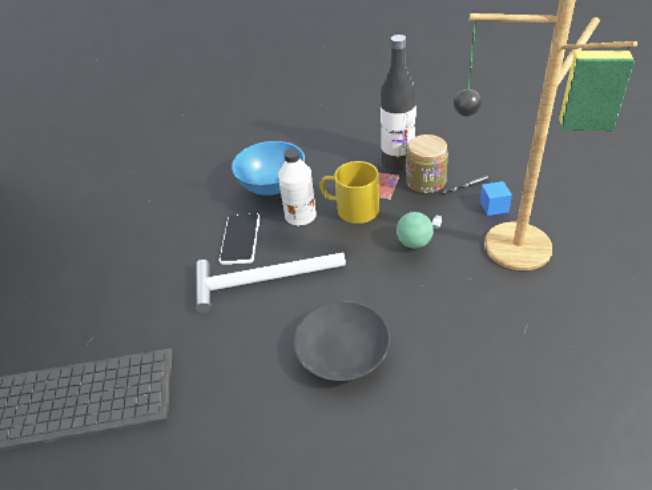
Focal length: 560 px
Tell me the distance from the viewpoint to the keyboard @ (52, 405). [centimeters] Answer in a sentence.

The image puts the keyboard @ (52, 405) at a depth of 90.6 centimetres.

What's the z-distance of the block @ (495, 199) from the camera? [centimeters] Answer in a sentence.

Measured from the camera, the block @ (495, 199) is 112.6 centimetres away.

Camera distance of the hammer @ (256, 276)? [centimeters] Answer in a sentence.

The depth at the hammer @ (256, 276) is 105.8 centimetres.

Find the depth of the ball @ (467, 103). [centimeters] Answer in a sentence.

The distance between the lens and the ball @ (467, 103) is 86.2 centimetres.

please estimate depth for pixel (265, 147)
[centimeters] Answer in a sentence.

Pixel (265, 147) is at a depth of 130.6 centimetres.

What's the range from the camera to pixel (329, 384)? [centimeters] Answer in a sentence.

The distance from the camera to pixel (329, 384) is 90.7 centimetres.

